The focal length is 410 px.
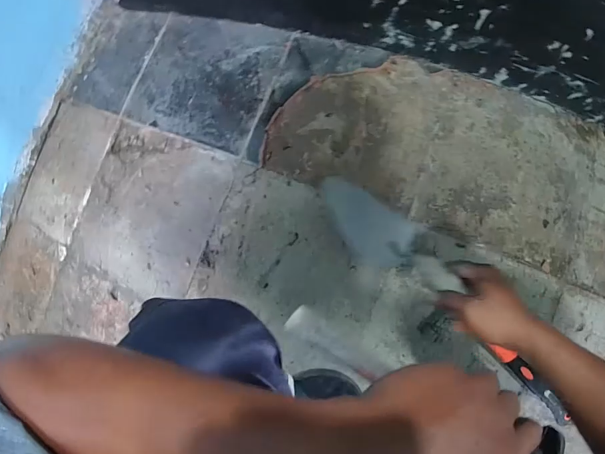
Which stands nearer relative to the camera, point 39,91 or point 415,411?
point 415,411

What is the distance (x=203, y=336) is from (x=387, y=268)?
0.411 m

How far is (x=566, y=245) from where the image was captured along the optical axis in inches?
23.49

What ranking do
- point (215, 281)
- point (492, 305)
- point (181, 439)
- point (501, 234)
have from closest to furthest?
point (181, 439) → point (492, 305) → point (501, 234) → point (215, 281)

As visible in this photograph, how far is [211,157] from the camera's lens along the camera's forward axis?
2.430ft

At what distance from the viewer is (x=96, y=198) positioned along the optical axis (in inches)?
31.16

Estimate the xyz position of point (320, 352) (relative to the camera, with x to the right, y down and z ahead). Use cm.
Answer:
(1.2, 7.5, 24.0)

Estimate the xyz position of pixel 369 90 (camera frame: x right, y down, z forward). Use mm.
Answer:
(121, -235, 691)

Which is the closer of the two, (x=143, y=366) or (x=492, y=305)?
(x=143, y=366)

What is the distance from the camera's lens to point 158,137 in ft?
2.548

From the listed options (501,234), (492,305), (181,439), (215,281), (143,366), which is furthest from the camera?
(215,281)

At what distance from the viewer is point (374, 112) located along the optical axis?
687 mm

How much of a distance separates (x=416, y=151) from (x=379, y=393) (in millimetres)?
533

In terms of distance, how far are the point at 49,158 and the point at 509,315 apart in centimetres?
96.8

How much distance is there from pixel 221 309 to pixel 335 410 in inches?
7.00

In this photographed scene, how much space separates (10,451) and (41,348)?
2.88 inches

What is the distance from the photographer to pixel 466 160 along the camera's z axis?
648mm

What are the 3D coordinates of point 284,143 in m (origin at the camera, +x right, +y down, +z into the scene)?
(-0.031, -0.145, 0.713)

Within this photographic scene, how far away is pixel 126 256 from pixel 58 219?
0.219 m

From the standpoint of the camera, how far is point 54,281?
2.594 feet

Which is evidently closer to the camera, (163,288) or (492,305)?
(492,305)

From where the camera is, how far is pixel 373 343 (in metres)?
0.639

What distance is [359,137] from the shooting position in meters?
0.687
